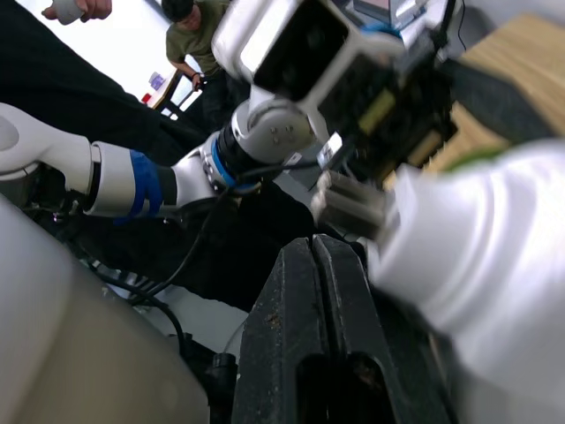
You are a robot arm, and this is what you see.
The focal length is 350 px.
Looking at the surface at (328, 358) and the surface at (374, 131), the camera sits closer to the surface at (328, 358).
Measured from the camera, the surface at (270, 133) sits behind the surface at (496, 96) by 14.3 cm.
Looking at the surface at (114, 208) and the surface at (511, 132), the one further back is the surface at (114, 208).
